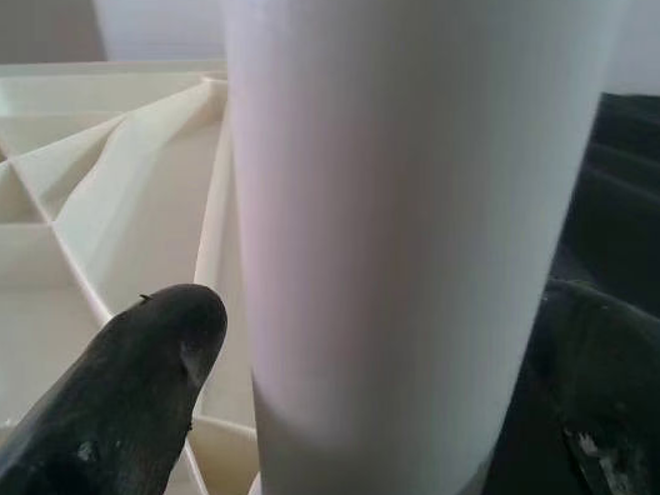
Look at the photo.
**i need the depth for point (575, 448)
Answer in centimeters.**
7.1 cm or so.

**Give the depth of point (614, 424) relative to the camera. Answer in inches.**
That's 2.7 in.

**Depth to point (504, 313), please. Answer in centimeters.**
5.7 cm.

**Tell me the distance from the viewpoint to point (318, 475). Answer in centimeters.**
Somewhere near 6.9 cm.

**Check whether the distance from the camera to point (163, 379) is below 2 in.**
No

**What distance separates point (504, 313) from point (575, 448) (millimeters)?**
Just about 29 mm.

